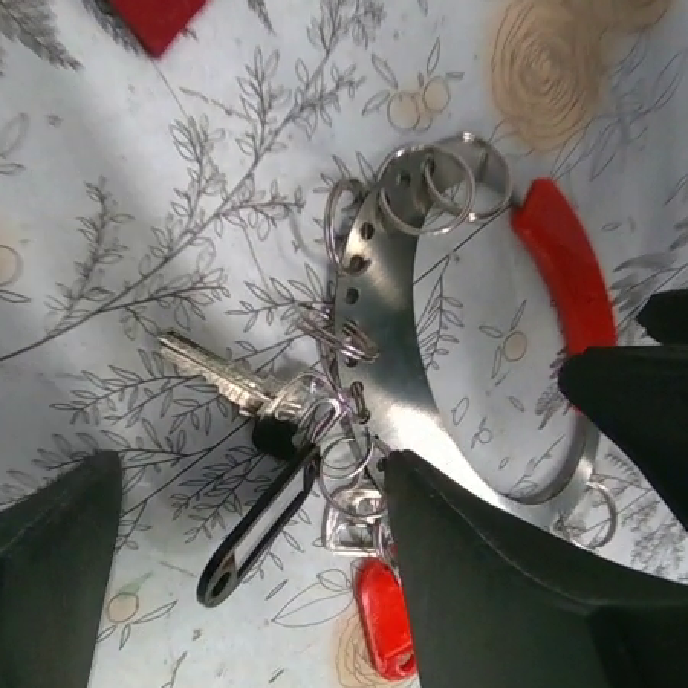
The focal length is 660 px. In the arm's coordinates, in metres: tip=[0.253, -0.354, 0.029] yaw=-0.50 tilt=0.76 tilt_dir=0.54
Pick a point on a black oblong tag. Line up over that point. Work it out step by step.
Black oblong tag: at (257, 528)
Where the gripper would land: (229, 436)
Gap right in the picture ≈ 0.002 m
Gap up in the picture ≈ -0.020 m
Picture right, in the arm's axes = (cos(yaw), sin(yaw)) = (cos(-0.50), sin(-0.50)) = (0.878, -0.479)
Picture up, in the arm's axes = (-sin(yaw), cos(yaw)) = (0.479, 0.878)
Move = gap right × picture right + gap up × picture up = 0.002 × (0.878, -0.479) + (-0.020) × (0.479, 0.878) = (-0.008, -0.019) m
Target = tip + move = (0.253, -0.354) + (-0.008, -0.019) = (0.245, -0.373) m
Distance to move = √((-0.008)² + (-0.019)²) = 0.021 m
Lined up to begin with (within 0.02 m)? 0.021 ≥ 0.02, so no
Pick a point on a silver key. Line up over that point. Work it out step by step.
Silver key: at (219, 372)
Where the gripper would land: (229, 436)
Gap right in the picture ≈ -0.002 m
Gap up in the picture ≈ 0.017 m
Picture right, in the arm's axes = (cos(yaw), sin(yaw)) = (cos(-0.50), sin(-0.50)) = (0.878, -0.479)
Picture up, in the arm's axes = (-sin(yaw), cos(yaw)) = (0.479, 0.878)
Move = gap right × picture right + gap up × picture up = -0.002 × (0.878, -0.479) + 0.017 × (0.479, 0.878) = (0.006, 0.016) m
Target = tip + move = (0.253, -0.354) + (0.006, 0.016) = (0.259, -0.338) m
Distance to move = √(0.006² + 0.016²) = 0.017 m
Lined up to begin with (within 0.02 m)? 0.017 < 0.02, so yes
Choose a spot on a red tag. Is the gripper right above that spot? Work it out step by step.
Red tag: at (384, 616)
Where the gripper would land: (229, 436)
Gap right in the picture ≈ 0.049 m
Gap up in the picture ≈ -0.064 m
Picture right, in the arm's axes = (cos(yaw), sin(yaw)) = (cos(-0.50), sin(-0.50)) = (0.878, -0.479)
Picture up, in the arm's axes = (-sin(yaw), cos(yaw)) = (0.479, 0.878)
Move = gap right × picture right + gap up × picture up = 0.049 × (0.878, -0.479) + (-0.064) × (0.479, 0.878) = (0.012, -0.080) m
Target = tip + move = (0.253, -0.354) + (0.012, -0.080) = (0.265, -0.434) m
Distance to move = √(0.012² + (-0.080)²) = 0.081 m
Lined up (within 0.02 m)? 0.081 ≥ 0.02, so no
